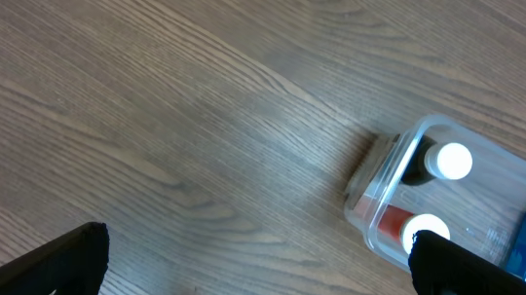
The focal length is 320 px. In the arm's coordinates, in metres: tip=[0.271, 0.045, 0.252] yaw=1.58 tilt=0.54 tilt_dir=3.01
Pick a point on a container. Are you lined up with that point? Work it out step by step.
Container: pixel (481, 202)
Going straight down, the gripper lands at: (236, 177)
Gap right in the picture: about 0.292 m
Gap up in the picture: about -0.027 m
Picture right, in the arm's axes = (cos(yaw), sin(yaw)) = (cos(1.58), sin(1.58)) = (-0.009, 1.000)
Picture up, in the arm's axes = (-sin(yaw), cos(yaw)) = (-1.000, -0.009)
Move = gap right * picture right + gap up * picture up = 0.292 * (-0.009, 1.000) + (-0.027) * (-1.000, -0.009) = (0.024, 0.292) m
Target = tip + move = (0.271, 0.045) + (0.024, 0.292) = (0.295, 0.337) m
Length of the move = sqrt(0.024^2 + 0.292^2) = 0.293 m
Lined up (within 0.02 m)? 0.293 >= 0.02, so no
